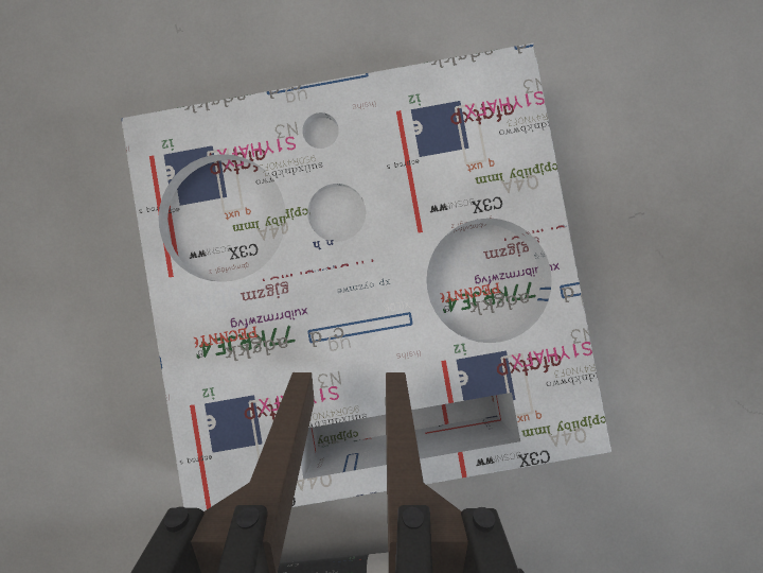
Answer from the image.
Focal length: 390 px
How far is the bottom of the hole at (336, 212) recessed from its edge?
0.3 centimeters
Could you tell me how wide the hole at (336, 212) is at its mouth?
2.3 centimeters
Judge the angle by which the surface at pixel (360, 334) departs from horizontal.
0 degrees
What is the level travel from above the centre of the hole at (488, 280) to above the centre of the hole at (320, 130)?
8.9 centimeters
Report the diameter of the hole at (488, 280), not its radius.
4.9 centimeters
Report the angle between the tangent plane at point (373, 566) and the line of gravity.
1 degree
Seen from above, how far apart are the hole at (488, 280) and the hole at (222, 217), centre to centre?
10.8 centimeters
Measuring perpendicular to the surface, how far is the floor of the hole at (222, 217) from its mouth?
0.6 centimeters
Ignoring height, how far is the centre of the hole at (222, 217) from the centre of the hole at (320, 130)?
5.2 centimeters
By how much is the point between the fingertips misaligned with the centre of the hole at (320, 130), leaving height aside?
9.8 centimeters
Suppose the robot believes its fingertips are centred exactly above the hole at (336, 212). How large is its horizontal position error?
6.5 centimeters
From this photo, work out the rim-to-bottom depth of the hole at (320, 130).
0.4 centimeters
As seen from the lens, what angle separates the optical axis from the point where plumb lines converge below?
2 degrees
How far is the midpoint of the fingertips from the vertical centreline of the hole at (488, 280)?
6.5 centimeters
